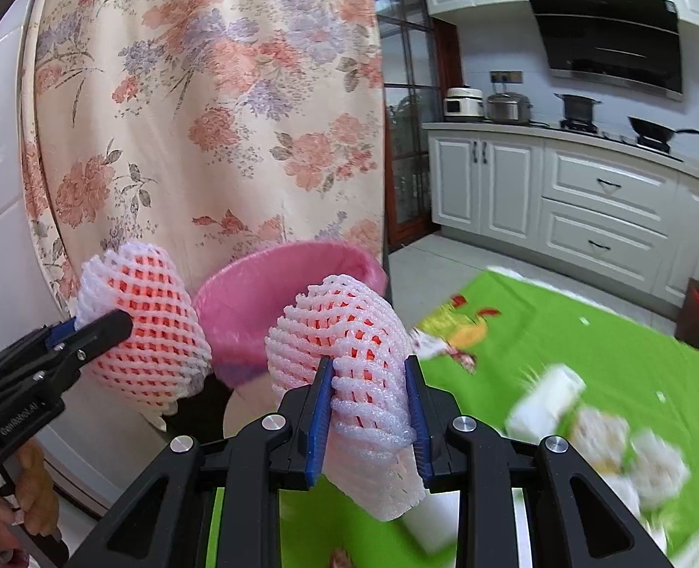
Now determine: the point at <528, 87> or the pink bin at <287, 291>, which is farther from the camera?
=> I think the point at <528, 87>.
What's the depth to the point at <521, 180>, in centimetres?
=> Its depth is about 138.1 centimetres.
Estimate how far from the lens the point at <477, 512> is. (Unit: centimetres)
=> Close to 4.5 centimetres.
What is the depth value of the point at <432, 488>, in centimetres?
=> Approximately 6.4 centimetres.
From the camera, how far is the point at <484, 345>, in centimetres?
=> 31.2 centimetres from the camera.
